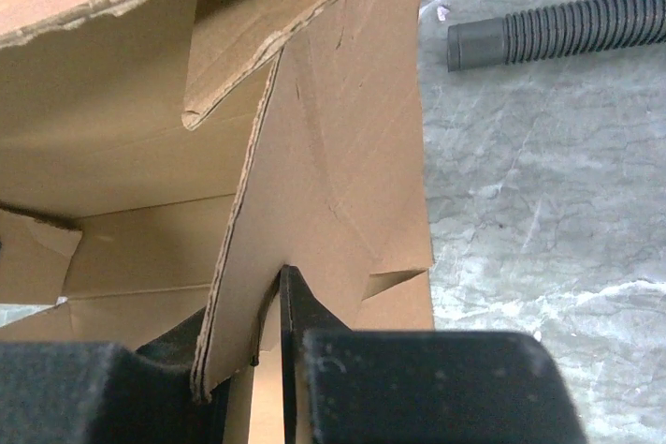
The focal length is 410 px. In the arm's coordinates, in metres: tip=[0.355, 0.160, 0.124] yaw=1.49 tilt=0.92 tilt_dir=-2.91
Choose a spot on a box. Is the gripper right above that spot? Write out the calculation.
Box: pixel (107, 137)
Where the gripper would land: (346, 249)
Offset right in the picture ≈ -0.082 m
Offset up in the picture ≈ 0.057 m
Picture right, in the arm's axes = (cos(yaw), sin(yaw)) = (cos(1.49), sin(1.49)) = (0.081, 0.997)
Picture up, in the arm's axes = (-sin(yaw), cos(yaw)) = (-0.997, 0.081)
Move = offset right · picture right + offset up · picture up = -0.082 · (0.081, 0.997) + 0.057 · (-0.997, 0.081) = (-0.063, -0.077) m
Goal = tip + move = (0.355, 0.160) + (-0.063, -0.077) = (0.292, 0.083) m
Distance to move = √((-0.063)² + (-0.077)²) = 0.099 m
Lined up (within 0.02 m)? 0.099 ≥ 0.02, so no
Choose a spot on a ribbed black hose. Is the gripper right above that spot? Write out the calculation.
Ribbed black hose: pixel (592, 24)
Where the gripper would land: (346, 249)
Offset right in the picture ≈ 0.123 m
Offset up in the picture ≈ 0.110 m
Picture right, in the arm's axes = (cos(yaw), sin(yaw)) = (cos(1.49), sin(1.49)) = (0.081, 0.997)
Picture up, in the arm's axes = (-sin(yaw), cos(yaw)) = (-0.997, 0.081)
Move = offset right · picture right + offset up · picture up = 0.123 · (0.081, 0.997) + 0.110 · (-0.997, 0.081) = (-0.100, 0.132) m
Goal = tip + move = (0.355, 0.160) + (-0.100, 0.132) = (0.255, 0.292) m
Distance to move = √((-0.100)² + 0.132²) = 0.166 m
Lined up (within 0.02 m)? 0.166 ≥ 0.02, so no
